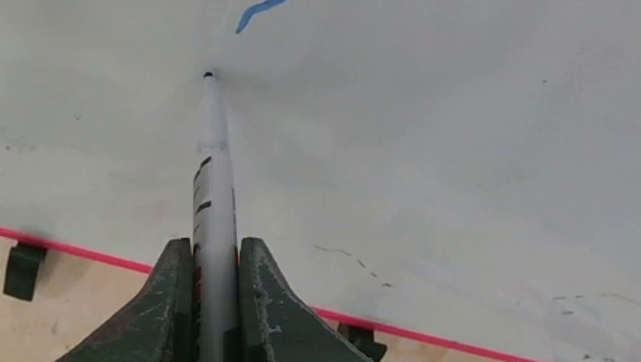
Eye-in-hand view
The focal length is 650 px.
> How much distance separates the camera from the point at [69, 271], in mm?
285 millimetres
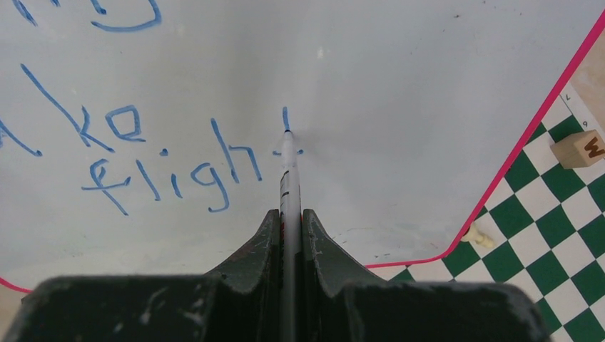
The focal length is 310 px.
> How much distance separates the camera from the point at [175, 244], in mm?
259 millimetres
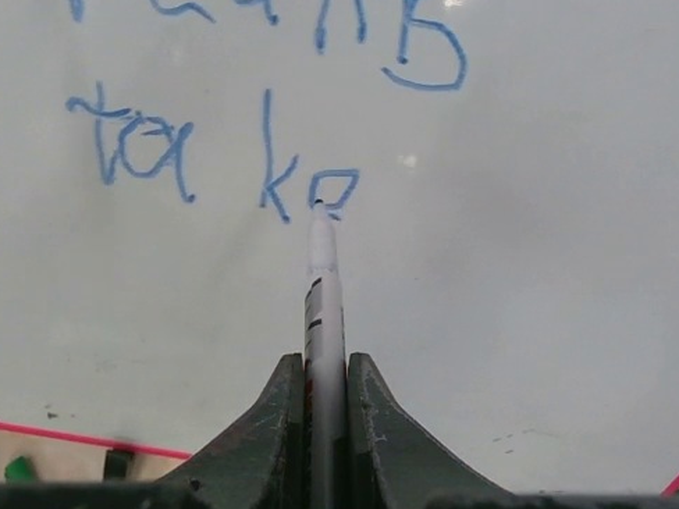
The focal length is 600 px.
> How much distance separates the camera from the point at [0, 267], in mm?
281 millimetres
